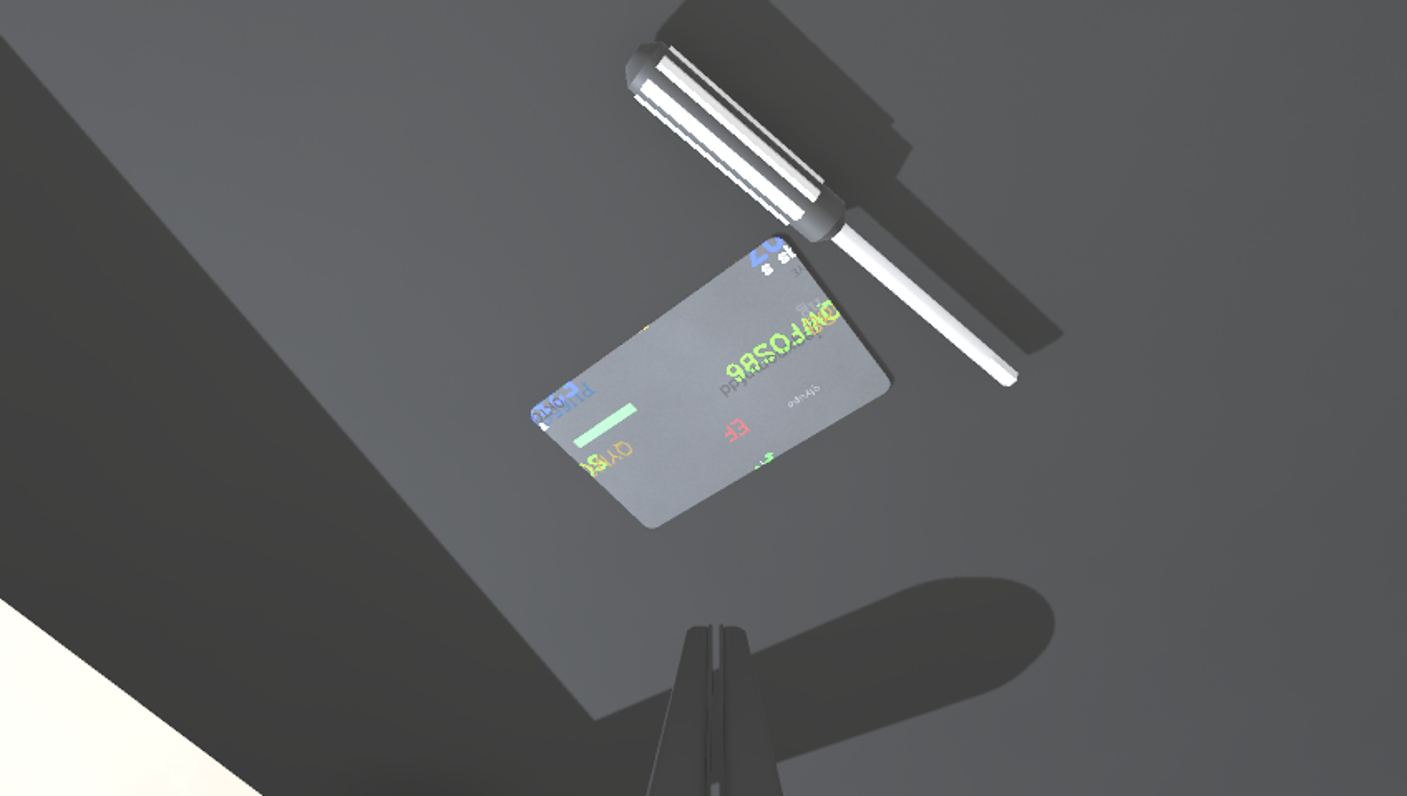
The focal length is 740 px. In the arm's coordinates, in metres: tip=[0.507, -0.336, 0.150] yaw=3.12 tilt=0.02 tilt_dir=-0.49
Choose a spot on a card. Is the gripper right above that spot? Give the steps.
Card: pixel (714, 387)
Where the gripper would land: (722, 377)
Offset right in the image ≈ -0.002 m
Offset up in the image ≈ -0.003 m
Image right, in the arm's axes = (cos(yaw), sin(yaw)) = (cos(3.12), sin(3.12)) = (-1.000, 0.022)
Image up, in the arm's axes = (-sin(yaw), cos(yaw)) = (-0.022, -1.000)
Move = offset right * image right + offset up * image up = -0.002 * (-1.000, 0.022) + (-0.003) * (-0.022, -1.000) = (0.002, 0.003) m
Target = tip + move = (0.507, -0.336) + (0.002, 0.003) = (0.509, -0.333) m
Length of the move = sqrt(0.002^2 + 0.003^2) = 0.004 m
Lined up (within 0.02 m)? 0.004 < 0.02, so yes
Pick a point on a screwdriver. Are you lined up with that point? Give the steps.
Screwdriver: pixel (777, 178)
Where the gripper would land: (722, 377)
Offset right in the image ≈ 0.011 m
Offset up in the image ≈ 0.056 m
Image right, in the arm's axes = (cos(yaw), sin(yaw)) = (cos(3.12), sin(3.12)) = (-1.000, 0.022)
Image up, in the arm's axes = (-sin(yaw), cos(yaw)) = (-0.022, -1.000)
Move = offset right * image right + offset up * image up = 0.011 * (-1.000, 0.022) + 0.056 * (-0.022, -1.000) = (-0.012, -0.056) m
Target = tip + move = (0.507, -0.336) + (-0.012, -0.056) = (0.495, -0.392) m
Length of the move = sqrt((-0.012)^2 + (-0.056)^2) = 0.057 m
Lined up (within 0.02 m)? 0.057 >= 0.02, so no
